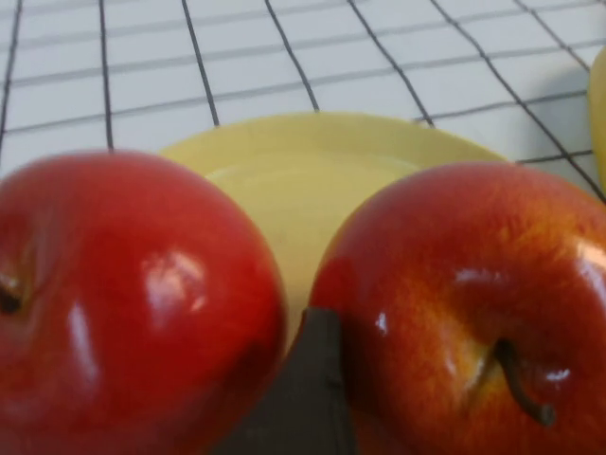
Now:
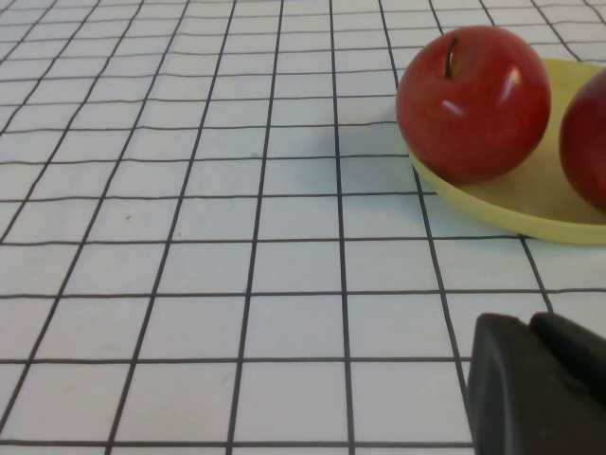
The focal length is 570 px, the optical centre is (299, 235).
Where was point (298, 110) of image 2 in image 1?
out of view
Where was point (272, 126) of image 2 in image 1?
out of view
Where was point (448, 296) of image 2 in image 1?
out of view
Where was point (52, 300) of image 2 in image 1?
out of view
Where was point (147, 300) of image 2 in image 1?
out of view
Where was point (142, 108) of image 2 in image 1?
out of view
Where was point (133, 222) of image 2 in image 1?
out of view
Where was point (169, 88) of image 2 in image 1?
out of view
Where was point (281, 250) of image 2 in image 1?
out of view
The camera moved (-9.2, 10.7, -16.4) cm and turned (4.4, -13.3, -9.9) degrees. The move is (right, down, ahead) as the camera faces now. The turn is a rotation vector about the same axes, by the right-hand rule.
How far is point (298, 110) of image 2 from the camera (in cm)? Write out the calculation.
Match in image 1: out of view, so can't triangulate
Estimated depth ≈ 42.2 cm
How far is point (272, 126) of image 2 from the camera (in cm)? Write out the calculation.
Match in image 1: out of view, so can't triangulate
Estimated depth ≈ 40.8 cm
